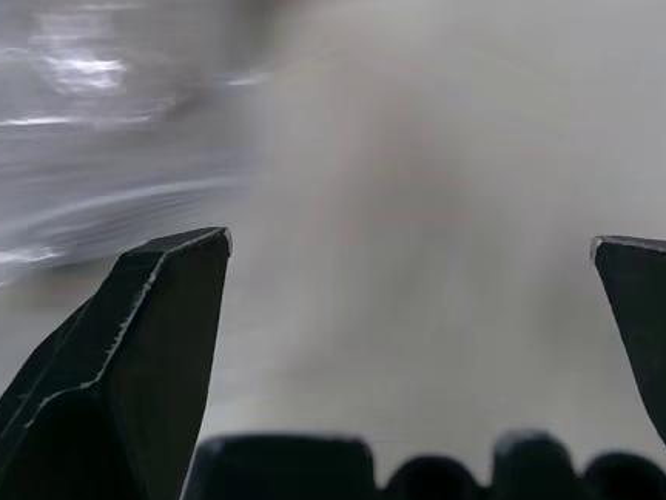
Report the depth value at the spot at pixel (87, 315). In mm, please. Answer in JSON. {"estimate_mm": 68}
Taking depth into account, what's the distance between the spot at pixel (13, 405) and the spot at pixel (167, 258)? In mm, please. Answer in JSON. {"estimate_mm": 25}
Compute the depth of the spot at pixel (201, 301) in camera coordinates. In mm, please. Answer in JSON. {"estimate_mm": 88}
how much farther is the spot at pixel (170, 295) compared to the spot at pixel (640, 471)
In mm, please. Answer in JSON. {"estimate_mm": 23}
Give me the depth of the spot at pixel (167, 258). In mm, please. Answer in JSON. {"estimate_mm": 77}
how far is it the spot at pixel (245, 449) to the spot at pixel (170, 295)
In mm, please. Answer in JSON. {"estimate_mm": 27}
